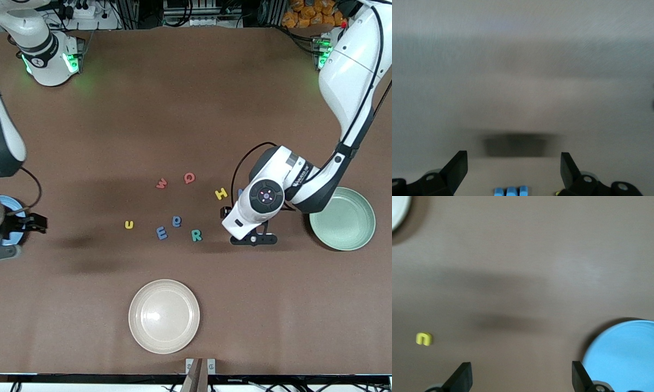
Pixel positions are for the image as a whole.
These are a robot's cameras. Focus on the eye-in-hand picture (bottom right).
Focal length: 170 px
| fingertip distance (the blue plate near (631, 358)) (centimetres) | 26.4 |
